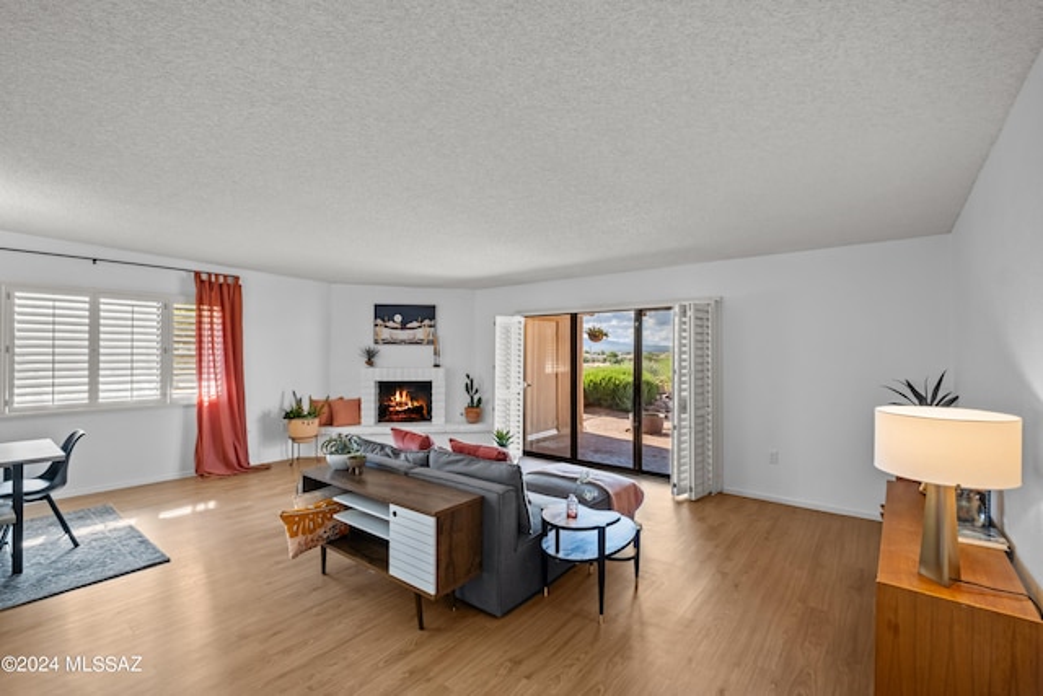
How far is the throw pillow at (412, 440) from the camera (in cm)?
361.5
